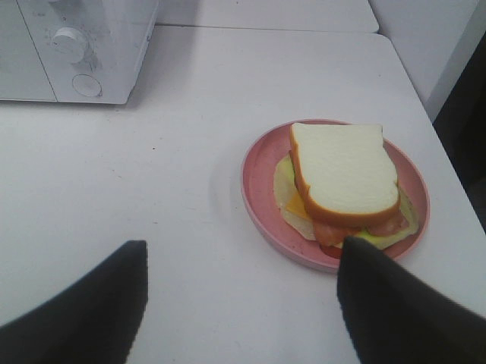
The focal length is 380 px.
Operator: Tell me how far the end effector's fingertips are from the plate at [257, 175]. (Unit: cm) Digits only.
Robot: 33.0
Operator: L/R offset to the sandwich at [346, 171] from the tips? (Unit: cm) Digits only. Use signs: + is right.
Robot: 11.4
Operator: Estimate how much forward motion is left before the fingertips draw level with the sandwich at [346, 171]. (Unit: cm) Digits only.
Robot: 27.0
